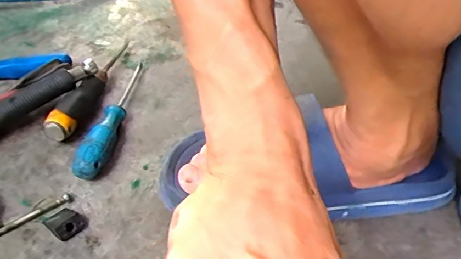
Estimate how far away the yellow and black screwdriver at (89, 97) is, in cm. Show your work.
Opposite edges: (128, 43), (48, 137)
Physical span across the line of sight ≈ 14.2 cm
Span in pixels = √((128 − 48)² + (137 − 43)²) = 123 px
Focal length ≈ 430 px
Distance = focal length × physical span ÷ span in pixels = 430 × 14.2 ÷ 123 = 49.6 cm
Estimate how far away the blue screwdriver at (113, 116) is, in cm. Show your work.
Opposite edges: (142, 66), (73, 174)
Physical span across the line of sight ≈ 13.9 cm
Span in pixels = √((142 − 73)² + (174 − 66)²) = 128 px
Distance = focal length × physical span ÷ span in pixels = 430 × 13.9 ÷ 128 = 46.7 cm
